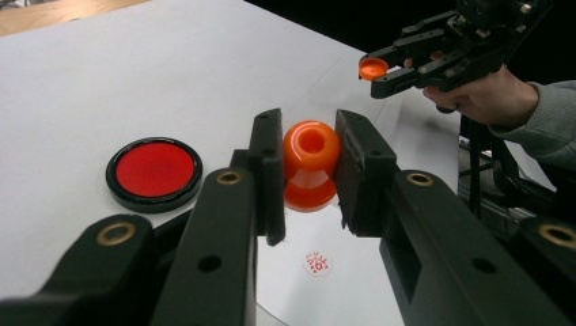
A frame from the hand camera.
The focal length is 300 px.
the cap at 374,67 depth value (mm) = 282
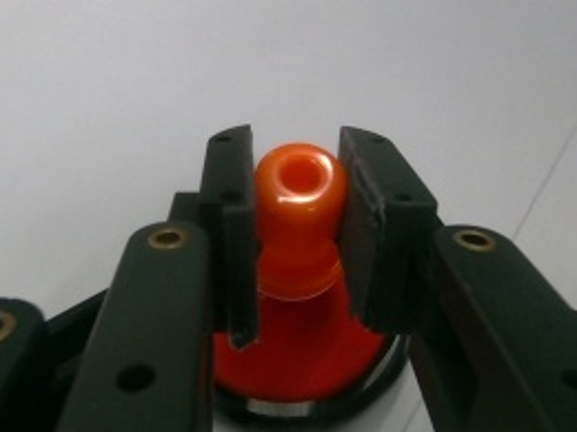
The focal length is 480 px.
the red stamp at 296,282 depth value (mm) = 103
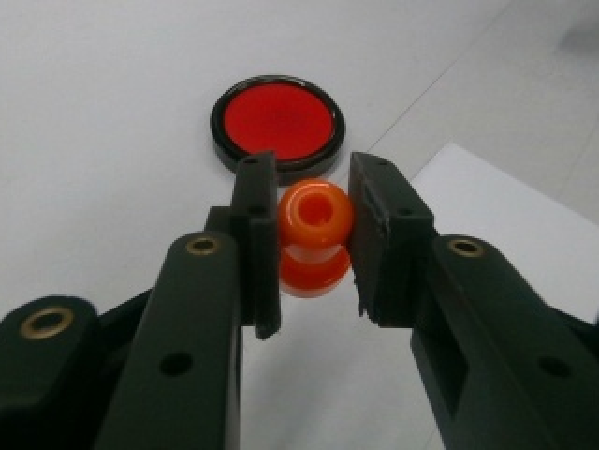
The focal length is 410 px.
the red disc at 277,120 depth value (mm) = 206
